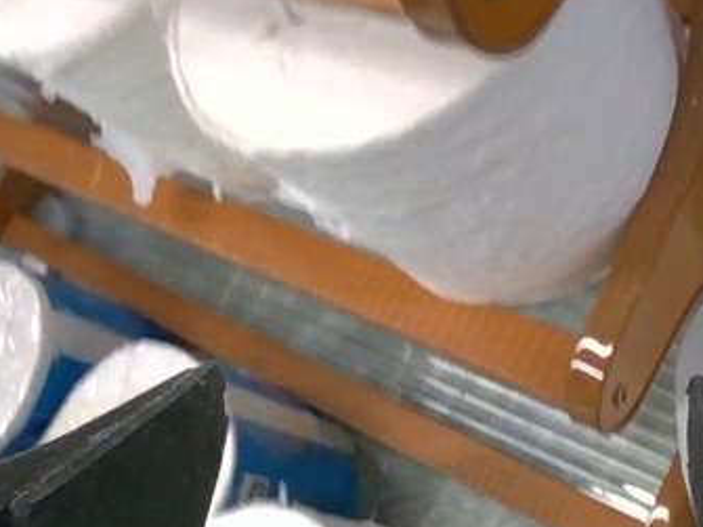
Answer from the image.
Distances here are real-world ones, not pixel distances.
direct distance the point at (177,479)–the point at (613,292): 14.2 centimetres
the point at (378,190) to the point at (238,64) dist: 4.4 centimetres
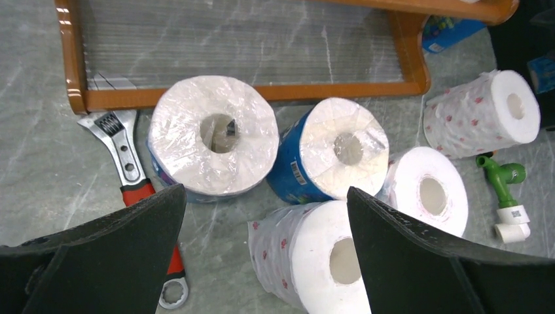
direct distance the point at (362,123)–the point at (26,49): 35.6 centimetres
the point at (531,234) to the point at (481,160) dist: 18.7 centimetres
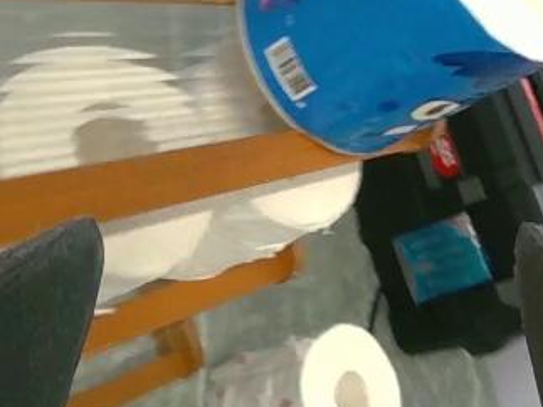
direct distance the point at (126,231)–the point at (421,143): 17.4 centimetres
the point at (323,214) to the point at (347,219) dist: 42.0 centimetres
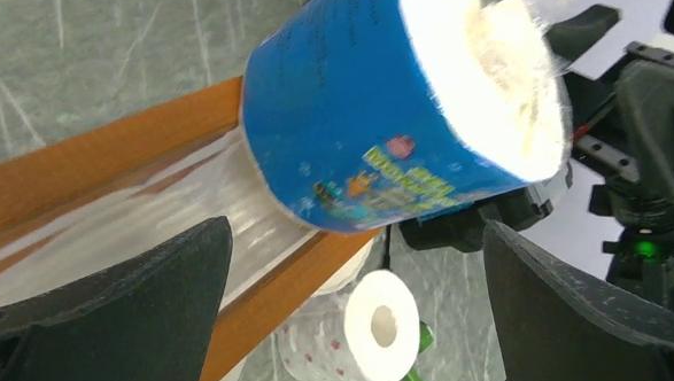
direct distance the point at (159,166)–the point at (564,286): 16.8 centimetres
the point at (404,233) to the point at (314,306) dist: 25.1 centimetres
